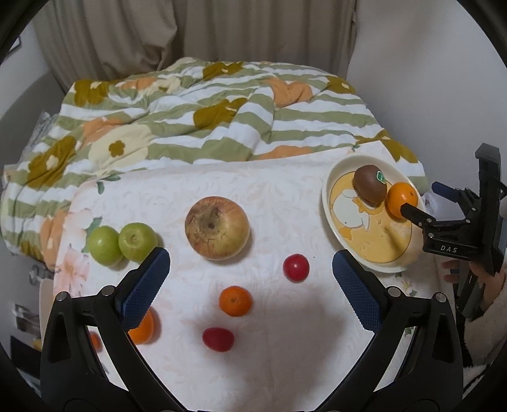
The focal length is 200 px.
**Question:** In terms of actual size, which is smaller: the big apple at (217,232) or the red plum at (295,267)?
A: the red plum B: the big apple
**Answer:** A

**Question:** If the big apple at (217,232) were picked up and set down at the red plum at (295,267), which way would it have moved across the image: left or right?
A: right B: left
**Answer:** A

